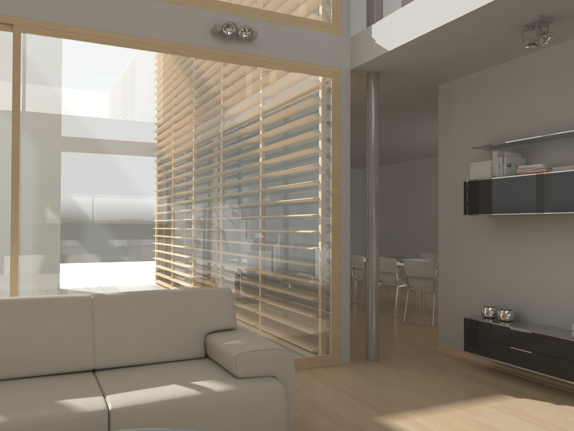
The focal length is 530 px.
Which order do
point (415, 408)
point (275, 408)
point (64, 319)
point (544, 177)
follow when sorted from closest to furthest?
point (275, 408) → point (64, 319) → point (415, 408) → point (544, 177)

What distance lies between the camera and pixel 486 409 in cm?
363

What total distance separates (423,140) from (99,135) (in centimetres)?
621

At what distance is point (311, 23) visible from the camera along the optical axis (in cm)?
472

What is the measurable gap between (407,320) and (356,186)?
6594 mm

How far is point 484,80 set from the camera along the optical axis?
487cm

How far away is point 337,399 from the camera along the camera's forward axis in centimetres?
381

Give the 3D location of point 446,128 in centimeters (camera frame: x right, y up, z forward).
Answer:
(160, 87, 530)

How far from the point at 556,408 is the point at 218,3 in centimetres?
397

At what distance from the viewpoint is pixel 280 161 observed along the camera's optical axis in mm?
4566

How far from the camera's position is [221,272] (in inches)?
170

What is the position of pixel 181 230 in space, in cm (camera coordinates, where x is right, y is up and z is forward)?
(-84, -12, 417)

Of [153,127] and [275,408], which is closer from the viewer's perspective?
[275,408]

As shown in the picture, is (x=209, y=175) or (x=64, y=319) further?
(x=209, y=175)

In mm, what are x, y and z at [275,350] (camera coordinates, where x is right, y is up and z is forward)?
(-65, -756, 2949)

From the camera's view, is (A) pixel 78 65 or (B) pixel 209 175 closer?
(A) pixel 78 65

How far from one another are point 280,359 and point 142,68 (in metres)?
2.47

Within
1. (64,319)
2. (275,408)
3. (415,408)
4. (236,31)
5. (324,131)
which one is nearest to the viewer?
(275,408)

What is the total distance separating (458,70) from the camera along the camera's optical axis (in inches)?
193

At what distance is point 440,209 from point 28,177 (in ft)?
12.4

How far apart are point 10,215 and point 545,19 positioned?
3939 mm

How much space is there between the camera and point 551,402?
12.4ft

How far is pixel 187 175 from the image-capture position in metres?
4.20
